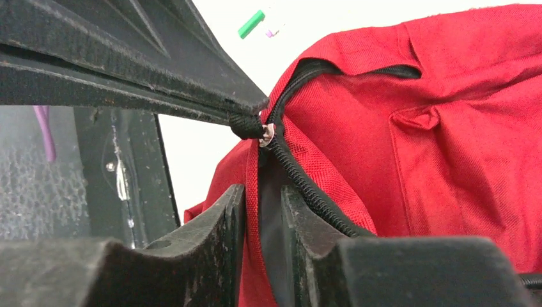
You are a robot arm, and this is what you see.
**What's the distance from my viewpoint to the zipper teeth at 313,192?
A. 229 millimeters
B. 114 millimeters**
B. 114 millimeters

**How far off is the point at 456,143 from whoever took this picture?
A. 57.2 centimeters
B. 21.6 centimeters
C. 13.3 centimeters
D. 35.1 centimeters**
B. 21.6 centimeters

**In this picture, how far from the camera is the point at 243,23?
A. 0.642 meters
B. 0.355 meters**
B. 0.355 meters

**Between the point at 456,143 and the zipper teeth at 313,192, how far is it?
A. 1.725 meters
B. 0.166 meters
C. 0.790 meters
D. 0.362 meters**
B. 0.166 meters

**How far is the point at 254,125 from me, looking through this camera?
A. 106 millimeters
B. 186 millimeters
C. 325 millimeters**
A. 106 millimeters

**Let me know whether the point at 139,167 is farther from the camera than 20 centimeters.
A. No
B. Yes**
B. Yes

